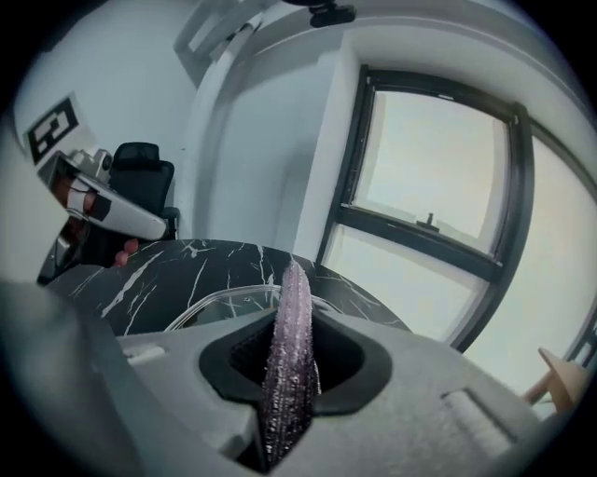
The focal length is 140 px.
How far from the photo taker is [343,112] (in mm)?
465

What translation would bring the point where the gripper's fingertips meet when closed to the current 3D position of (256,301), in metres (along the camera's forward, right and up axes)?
(0.140, -0.076, -0.068)

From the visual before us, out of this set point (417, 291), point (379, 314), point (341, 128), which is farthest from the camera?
point (417, 291)

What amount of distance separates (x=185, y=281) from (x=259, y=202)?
44.3cm

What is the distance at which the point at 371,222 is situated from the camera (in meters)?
0.611

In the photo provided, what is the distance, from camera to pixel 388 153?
22.64 inches

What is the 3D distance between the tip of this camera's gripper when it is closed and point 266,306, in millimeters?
165

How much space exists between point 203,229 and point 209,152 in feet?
1.876

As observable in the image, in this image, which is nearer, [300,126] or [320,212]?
[300,126]

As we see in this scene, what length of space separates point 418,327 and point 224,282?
93.6 centimetres

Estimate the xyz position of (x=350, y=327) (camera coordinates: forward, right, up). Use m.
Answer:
(0.069, 0.028, -0.051)

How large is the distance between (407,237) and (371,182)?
12.74 inches

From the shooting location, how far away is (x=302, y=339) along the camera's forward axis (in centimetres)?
6.7

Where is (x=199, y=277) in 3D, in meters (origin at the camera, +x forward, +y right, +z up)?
(0.260, -0.220, -0.085)

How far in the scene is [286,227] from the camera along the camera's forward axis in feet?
1.668

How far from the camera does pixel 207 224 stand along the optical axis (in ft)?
3.037

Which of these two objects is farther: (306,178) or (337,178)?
(337,178)

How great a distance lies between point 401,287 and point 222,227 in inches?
41.95

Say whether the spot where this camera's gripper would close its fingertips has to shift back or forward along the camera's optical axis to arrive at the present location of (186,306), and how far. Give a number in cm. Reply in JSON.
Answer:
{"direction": "forward", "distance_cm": 7.5}

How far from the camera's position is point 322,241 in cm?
71.0

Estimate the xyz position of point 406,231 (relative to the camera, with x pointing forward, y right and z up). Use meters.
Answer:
(0.533, 0.465, 0.028)

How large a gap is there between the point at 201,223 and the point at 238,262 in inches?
31.35

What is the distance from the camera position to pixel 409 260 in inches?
22.54

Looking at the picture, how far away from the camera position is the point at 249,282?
29.7cm

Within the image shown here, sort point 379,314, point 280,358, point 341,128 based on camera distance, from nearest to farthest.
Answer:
point 280,358 < point 379,314 < point 341,128

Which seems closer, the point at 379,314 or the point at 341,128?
the point at 379,314

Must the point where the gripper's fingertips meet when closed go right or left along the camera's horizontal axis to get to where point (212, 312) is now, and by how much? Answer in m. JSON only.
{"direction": "left", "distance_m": 0.136}
